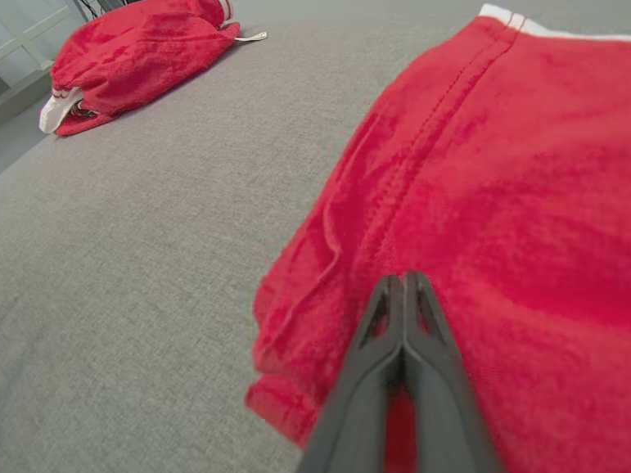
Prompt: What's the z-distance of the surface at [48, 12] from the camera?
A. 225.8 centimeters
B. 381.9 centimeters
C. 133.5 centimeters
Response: A. 225.8 centimeters

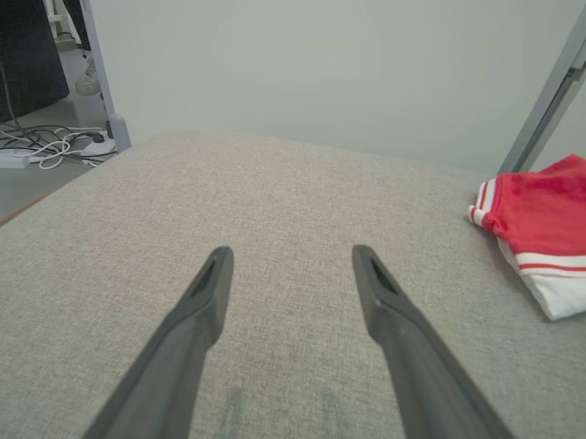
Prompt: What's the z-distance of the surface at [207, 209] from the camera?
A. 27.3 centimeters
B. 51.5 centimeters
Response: A. 27.3 centimeters

